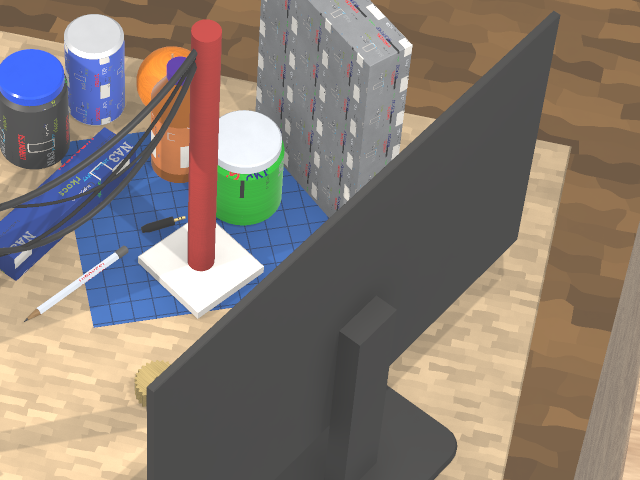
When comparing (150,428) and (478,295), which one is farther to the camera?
(478,295)

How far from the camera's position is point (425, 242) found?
7.795 ft

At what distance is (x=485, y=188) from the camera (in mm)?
2428

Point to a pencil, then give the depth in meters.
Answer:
[78, 282], 2.667 meters

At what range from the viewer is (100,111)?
2788 millimetres

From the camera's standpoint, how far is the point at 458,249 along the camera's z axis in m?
2.466

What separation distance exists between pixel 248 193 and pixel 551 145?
375 millimetres

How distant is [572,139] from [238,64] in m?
0.544

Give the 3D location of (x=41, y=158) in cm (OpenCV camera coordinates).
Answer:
(-30.8, -9.0, 274.7)

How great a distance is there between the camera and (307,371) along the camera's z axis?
2313 mm

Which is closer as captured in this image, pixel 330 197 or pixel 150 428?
pixel 150 428

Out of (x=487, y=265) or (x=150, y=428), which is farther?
(x=487, y=265)

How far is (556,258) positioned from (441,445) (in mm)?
1236

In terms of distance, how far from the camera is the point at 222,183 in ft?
8.793

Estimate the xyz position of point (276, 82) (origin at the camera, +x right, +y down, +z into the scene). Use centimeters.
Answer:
(-4.7, -17.1, 270.2)

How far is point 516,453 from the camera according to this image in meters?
3.551

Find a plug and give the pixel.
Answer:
(160,224)

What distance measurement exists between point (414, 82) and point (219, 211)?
1287 mm

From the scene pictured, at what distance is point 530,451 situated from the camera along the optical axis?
355.4 centimetres
